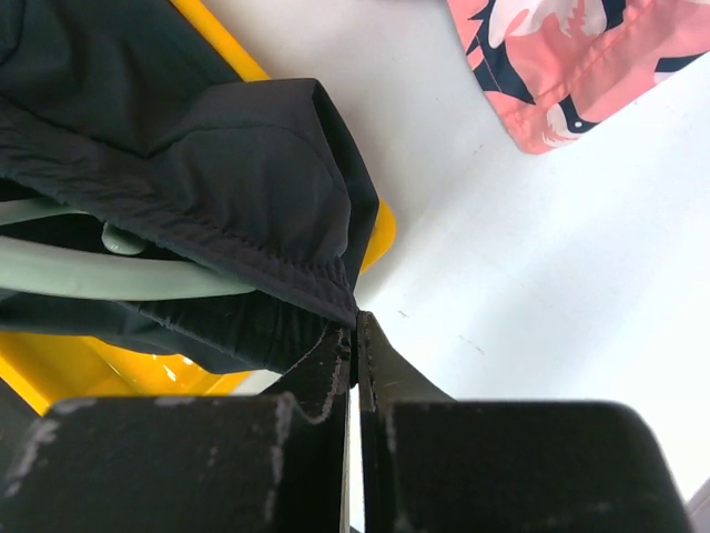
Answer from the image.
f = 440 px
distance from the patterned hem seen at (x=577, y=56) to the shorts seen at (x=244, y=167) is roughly 7.5 inches
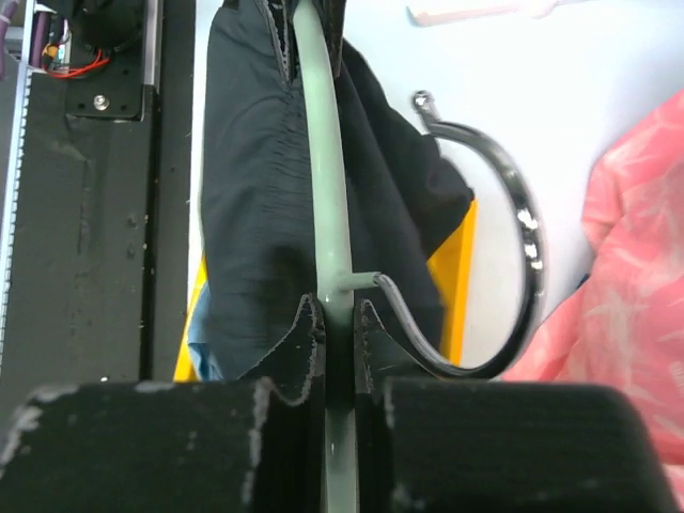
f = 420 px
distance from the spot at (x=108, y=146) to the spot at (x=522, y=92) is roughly 19.0 inches
